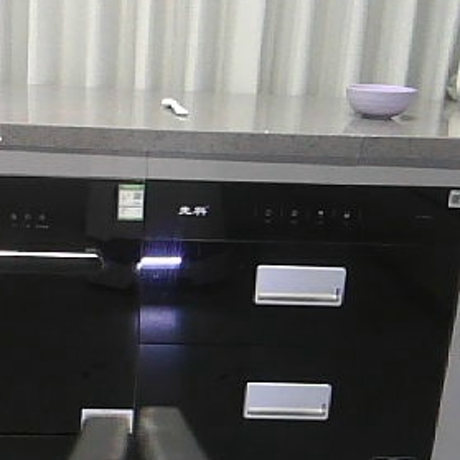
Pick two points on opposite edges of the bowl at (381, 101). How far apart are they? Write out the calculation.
Actual size: about 11.6 cm
Opposite edges: (348, 101), (411, 101)
Apparent size = 411 - 348 = 63 px
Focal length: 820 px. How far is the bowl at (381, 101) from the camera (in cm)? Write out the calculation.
Distance from the camera = focal length * actual size / apparent size = 820 * 11.6 / 63 = 151.0 cm
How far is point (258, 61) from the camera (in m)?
1.984
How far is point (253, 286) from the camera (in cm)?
149.8
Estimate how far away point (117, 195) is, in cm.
143.2
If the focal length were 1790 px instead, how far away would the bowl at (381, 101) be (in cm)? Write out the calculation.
Distance from the camera = focal length * actual size / apparent size = 1790 * 11.6 / 63 = 329.6 cm
